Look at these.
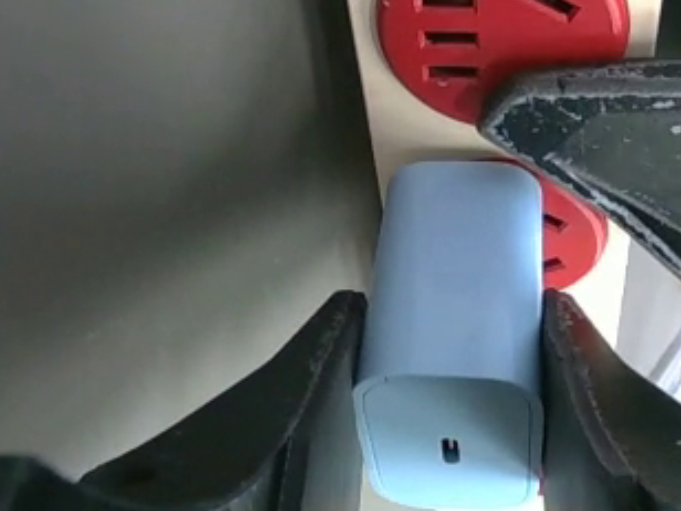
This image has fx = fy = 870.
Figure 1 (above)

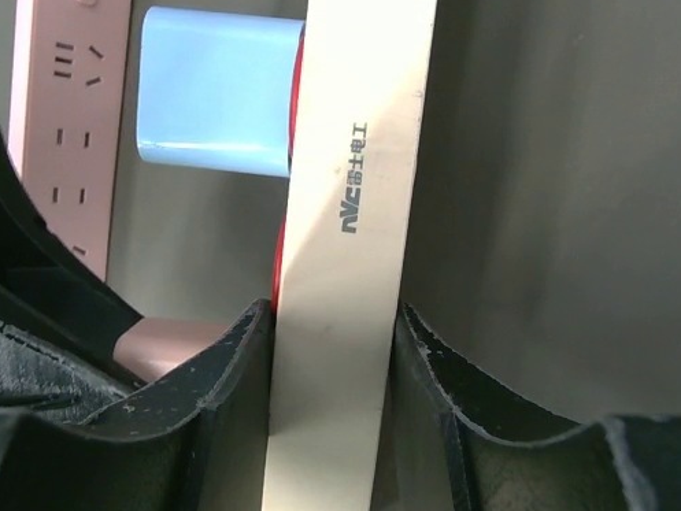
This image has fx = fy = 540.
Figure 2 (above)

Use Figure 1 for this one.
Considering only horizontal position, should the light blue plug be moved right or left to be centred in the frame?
left
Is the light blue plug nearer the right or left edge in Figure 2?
left
